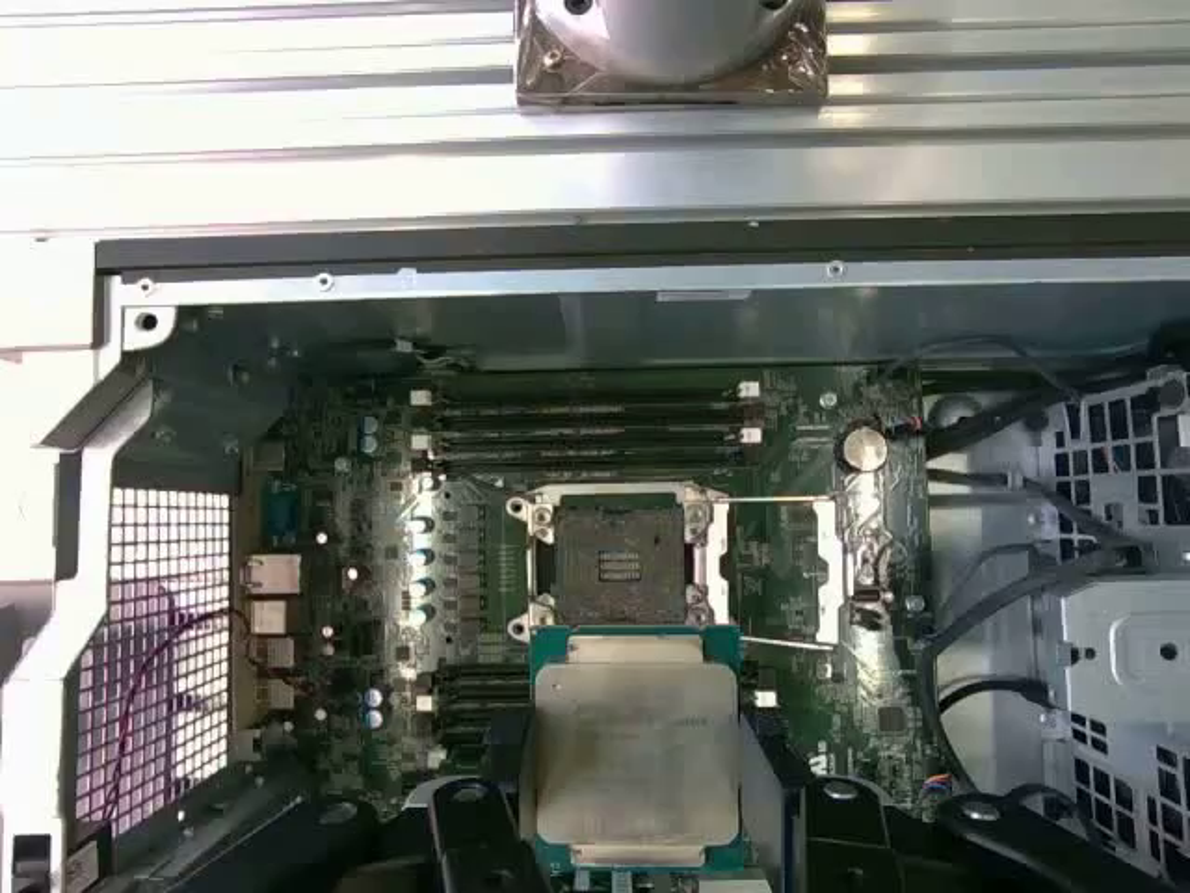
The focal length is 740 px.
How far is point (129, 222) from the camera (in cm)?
37.7
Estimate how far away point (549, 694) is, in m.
0.160
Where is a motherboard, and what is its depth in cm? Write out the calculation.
Pixel: (460, 510)
Edge pixels: (292, 592), (924, 586)
Apparent size = √((924 - 292)² + (592 - 586)²) = 632 px
Actual size ≈ 28.2 cm
Depth = focal length × actual size / apparent size = 740 × 28.2 / 632 = 33.0 cm
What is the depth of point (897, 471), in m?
0.340
